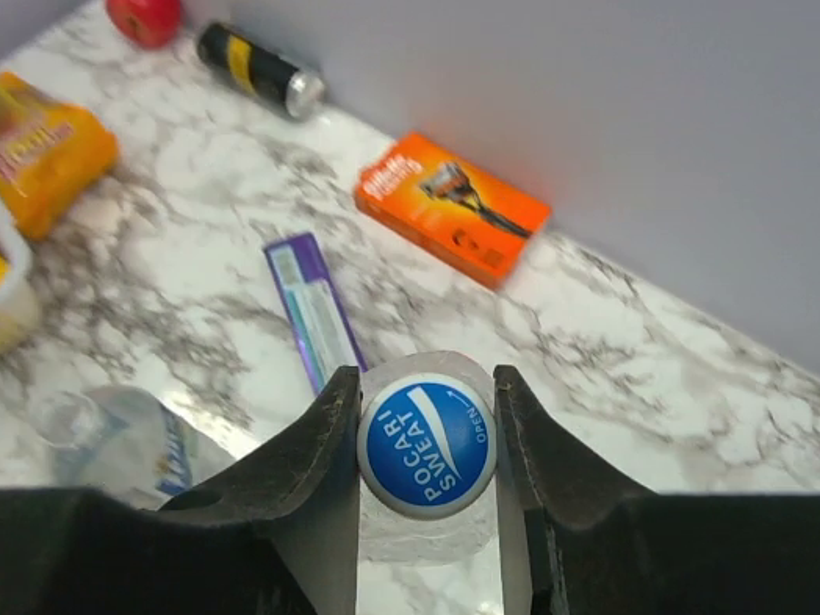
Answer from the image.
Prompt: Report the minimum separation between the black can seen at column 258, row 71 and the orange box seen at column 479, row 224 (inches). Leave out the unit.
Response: 4

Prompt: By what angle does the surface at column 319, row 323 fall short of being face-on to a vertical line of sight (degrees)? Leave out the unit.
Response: 1

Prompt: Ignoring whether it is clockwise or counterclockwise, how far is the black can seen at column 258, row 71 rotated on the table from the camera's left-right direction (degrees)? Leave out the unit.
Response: 31

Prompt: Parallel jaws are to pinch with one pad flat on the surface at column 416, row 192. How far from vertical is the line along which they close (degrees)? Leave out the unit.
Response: 1

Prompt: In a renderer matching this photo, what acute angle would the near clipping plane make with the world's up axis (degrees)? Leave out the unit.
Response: 63

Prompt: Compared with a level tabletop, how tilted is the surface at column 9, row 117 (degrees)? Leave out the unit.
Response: 5

